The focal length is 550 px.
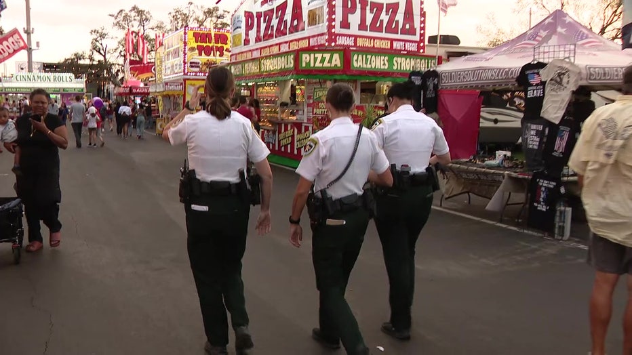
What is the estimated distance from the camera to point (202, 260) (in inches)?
143

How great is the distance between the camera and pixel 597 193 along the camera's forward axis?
3461 mm

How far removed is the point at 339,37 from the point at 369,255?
388 inches

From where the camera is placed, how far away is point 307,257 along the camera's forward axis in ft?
21.0

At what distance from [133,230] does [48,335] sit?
3.43 m

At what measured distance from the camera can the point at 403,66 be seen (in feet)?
49.7

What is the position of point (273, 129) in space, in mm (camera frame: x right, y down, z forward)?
(-1237, -1395, 16188)

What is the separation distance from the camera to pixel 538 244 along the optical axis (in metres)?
7.16

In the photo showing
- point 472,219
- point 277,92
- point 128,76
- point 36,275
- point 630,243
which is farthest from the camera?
point 128,76

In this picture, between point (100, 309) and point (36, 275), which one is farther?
point (36, 275)

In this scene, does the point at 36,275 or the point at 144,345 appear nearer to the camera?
the point at 144,345

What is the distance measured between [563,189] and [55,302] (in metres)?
6.26

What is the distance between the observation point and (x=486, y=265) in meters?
6.21

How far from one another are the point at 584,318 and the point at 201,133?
139 inches

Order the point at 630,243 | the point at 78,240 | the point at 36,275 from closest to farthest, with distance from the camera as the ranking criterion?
the point at 630,243
the point at 36,275
the point at 78,240

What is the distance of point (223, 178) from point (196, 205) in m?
0.24

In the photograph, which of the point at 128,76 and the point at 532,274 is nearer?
the point at 532,274

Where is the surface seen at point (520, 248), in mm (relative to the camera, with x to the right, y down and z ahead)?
(2564, 889, 6957)

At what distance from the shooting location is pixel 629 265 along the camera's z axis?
3350 mm

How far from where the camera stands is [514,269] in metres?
6.05

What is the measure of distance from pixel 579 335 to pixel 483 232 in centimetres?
352

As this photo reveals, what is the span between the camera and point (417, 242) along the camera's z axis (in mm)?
7152

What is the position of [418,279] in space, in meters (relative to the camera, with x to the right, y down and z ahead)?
(1.04, 1.04, 5.64)
